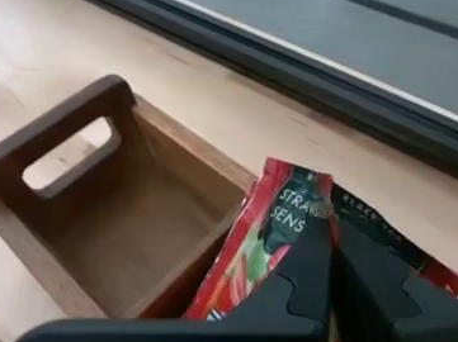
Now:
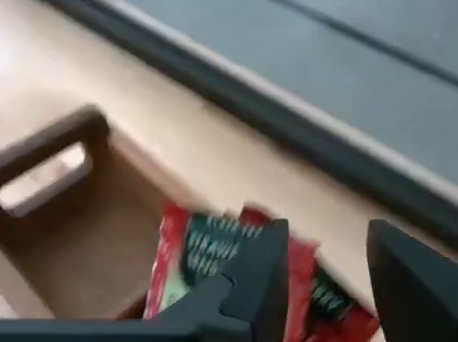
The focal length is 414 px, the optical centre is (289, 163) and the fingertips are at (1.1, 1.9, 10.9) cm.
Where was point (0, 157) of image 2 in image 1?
[20, 134]
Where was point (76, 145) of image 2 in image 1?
[101, 120]
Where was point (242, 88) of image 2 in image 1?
[267, 50]
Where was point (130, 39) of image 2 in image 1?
[148, 15]
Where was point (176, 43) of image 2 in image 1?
[195, 13]
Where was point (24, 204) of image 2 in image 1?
[52, 184]
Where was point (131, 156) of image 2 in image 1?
[157, 125]
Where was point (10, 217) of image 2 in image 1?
[39, 198]
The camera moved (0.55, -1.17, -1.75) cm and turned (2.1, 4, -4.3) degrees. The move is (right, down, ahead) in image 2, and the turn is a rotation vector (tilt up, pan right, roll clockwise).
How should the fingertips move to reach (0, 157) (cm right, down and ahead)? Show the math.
Same point in image 1: (20, 134)
Lens distortion: small
With the camera's turn undone = (20, 134) rotated by (-2.1, -4, 4.3) degrees = (-20, 126)
Disparity in y = 126 − 157 = -31 px
Pixels from centre = 126 − 163 = -37 px
Depth = (focal length × move down − pixels from centre × move ahead) / disparity = (414 × (-1.17) − (-37) × (-1.75)) / (-31) = (-484.38 − 64.75) / (-31) = -549.13 / (-31) = 17.7 cm
Right of the camera ≈ -12.5 cm
Down from the camera ≈ -0.3 cm
Offset = (right, down, depth) − fingertips = (-12.5, -0.3, 17.7) − (1.1, 1.9, 10.9) = (-13.6, -2.2, 6.8) cm
If I closed now, would that point be between the fingertips? no
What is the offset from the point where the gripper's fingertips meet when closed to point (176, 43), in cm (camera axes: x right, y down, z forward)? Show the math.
Same point in image 1: (195, 13)
Lens distortion: small
With the camera's turn undone = (195, 13) rotated by (-2.1, -4, 4.3) degrees = (177, 20)
Disparity in y = 20 − 43 = -23 px
Pixels from centre = 20 − 163 = -143 px
Depth = (focal length × move down − pixels from centre × move ahead) / disparity = (414 × (-1.17) − (-143) × (-1.75)) / (-23) = (-484.38 − 250.25) / (-23) = -734.63 / (-23) = 31.9 cm
Right of the camera = (x − centre x) × depth / focal length = (176 − 289) × 31.9 / 414 = -8.7 cm
Down from the camera = (y − centre y) × depth / focal length = (43 − 163) × 31.9 / 414 = -9.2 cm
Offset = (right, down, depth) − fingertips = (-8.7, -9.2, 31.9) − (1.1, 1.9, 10.9) = (-9.8, -11.1, 21.0) cm
If I closed now, would that point be between the fingertips? no
